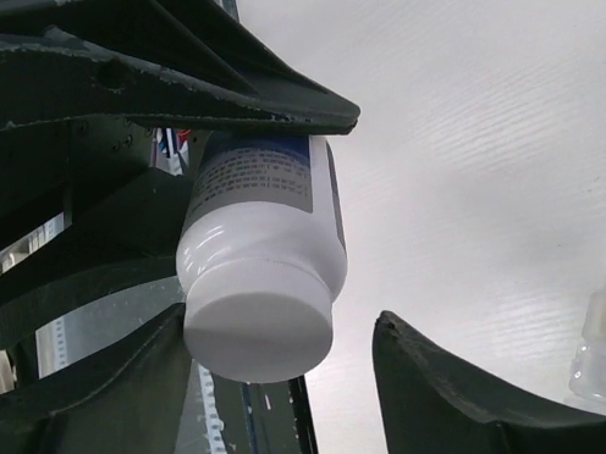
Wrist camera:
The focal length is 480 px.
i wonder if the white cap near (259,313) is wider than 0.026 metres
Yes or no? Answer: yes
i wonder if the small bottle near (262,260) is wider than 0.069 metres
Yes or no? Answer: no
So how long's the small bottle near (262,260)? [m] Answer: about 0.075 metres
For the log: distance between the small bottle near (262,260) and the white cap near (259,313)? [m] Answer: about 0.013 metres
